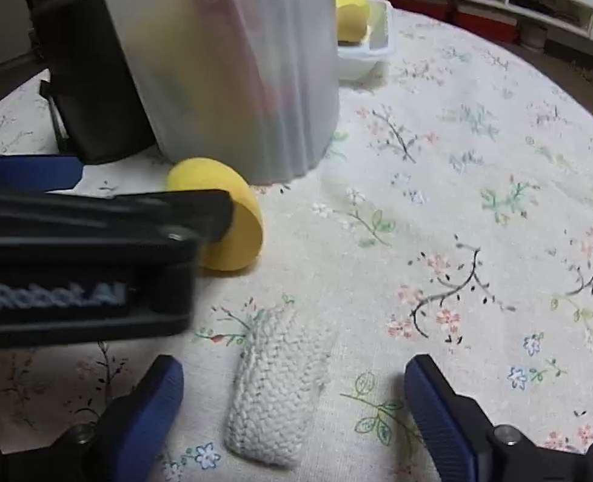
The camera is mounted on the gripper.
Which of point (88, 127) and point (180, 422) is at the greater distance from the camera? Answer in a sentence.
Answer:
I think point (88, 127).
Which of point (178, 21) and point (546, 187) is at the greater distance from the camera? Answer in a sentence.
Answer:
I think point (546, 187).
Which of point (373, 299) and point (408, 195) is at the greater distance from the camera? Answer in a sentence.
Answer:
I think point (408, 195).
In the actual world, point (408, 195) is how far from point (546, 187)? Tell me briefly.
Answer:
roughly 9.3 cm
